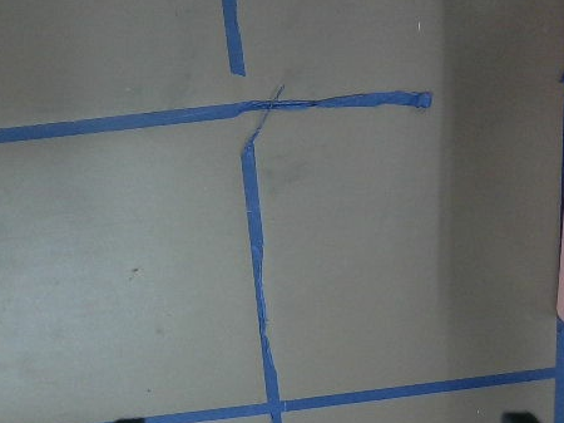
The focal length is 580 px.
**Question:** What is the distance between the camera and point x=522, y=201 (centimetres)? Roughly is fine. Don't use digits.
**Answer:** Forty-four centimetres.

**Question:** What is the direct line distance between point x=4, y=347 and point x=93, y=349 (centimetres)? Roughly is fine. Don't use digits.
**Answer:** Seven centimetres.

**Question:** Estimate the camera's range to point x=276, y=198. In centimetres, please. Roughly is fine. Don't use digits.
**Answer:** Forty-three centimetres.

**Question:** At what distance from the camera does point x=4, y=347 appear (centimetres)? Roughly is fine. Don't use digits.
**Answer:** Forty-four centimetres.

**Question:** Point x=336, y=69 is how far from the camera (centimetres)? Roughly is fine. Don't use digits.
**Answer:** Forty-one centimetres.

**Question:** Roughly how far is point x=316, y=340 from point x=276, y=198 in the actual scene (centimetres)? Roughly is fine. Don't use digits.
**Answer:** Twelve centimetres.

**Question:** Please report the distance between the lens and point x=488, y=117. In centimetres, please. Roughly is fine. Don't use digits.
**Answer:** Forty-two centimetres.

